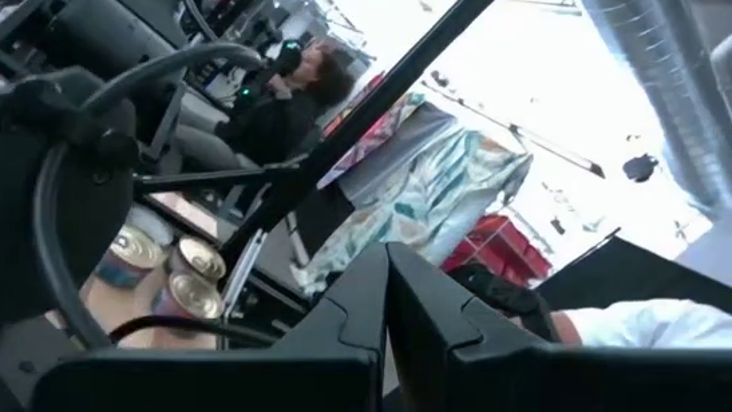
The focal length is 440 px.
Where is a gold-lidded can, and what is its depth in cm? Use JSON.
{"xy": [134, 256], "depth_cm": 55.3}
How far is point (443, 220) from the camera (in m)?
2.730
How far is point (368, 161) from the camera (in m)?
3.881
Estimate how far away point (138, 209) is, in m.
0.659
